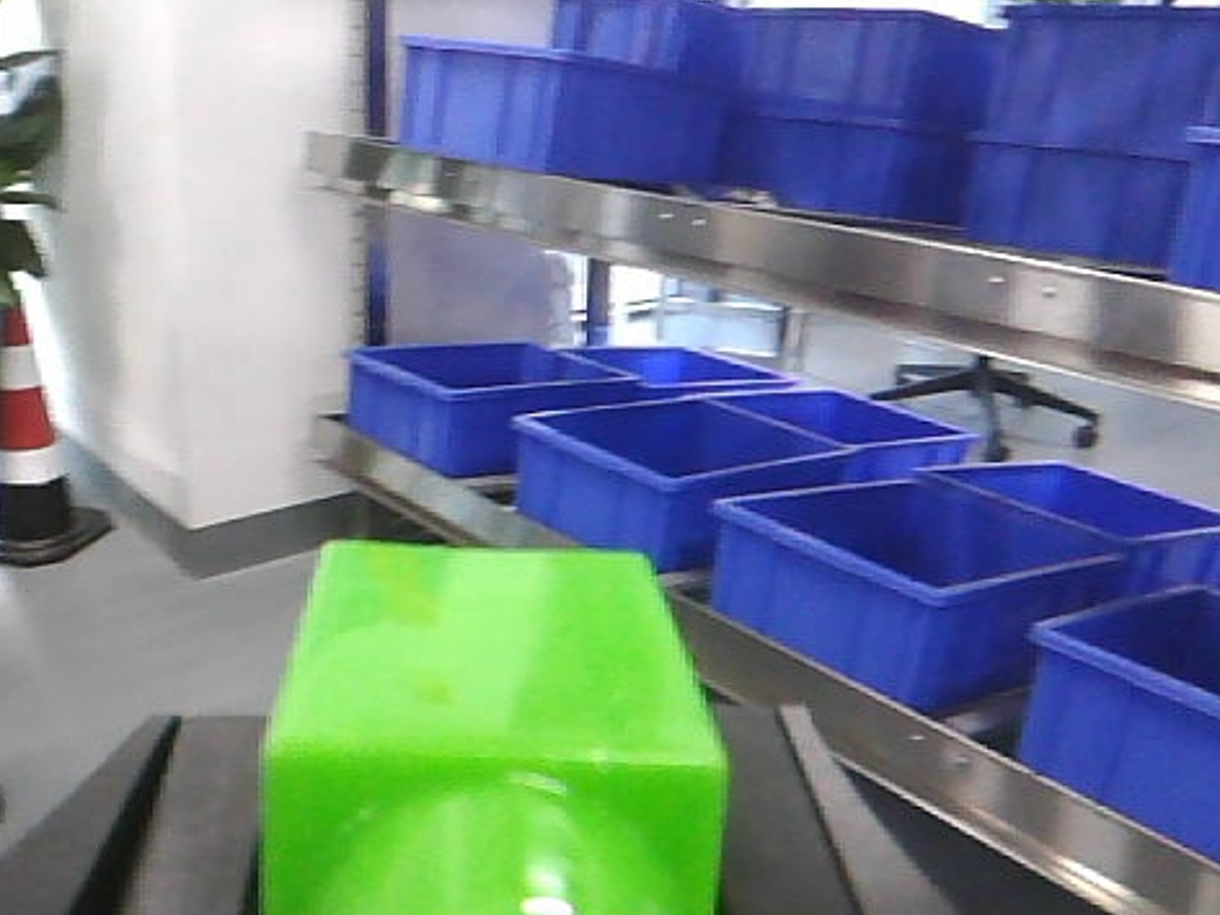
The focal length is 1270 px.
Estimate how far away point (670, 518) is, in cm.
176.9
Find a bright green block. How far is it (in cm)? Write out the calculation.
Position in the image: (489, 696)
Edge pixels: (262, 824), (722, 827)
Span in the image = sqrt((722 - 262)**2 + (827 - 824)**2) = 460 px
Real span ~ 3.1 cm
Distance from the camera = focal length * real span / span in the image = 1270 * 3.1 / 460 = 8.6 cm
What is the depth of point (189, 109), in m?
2.218
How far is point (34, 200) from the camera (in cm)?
255.1
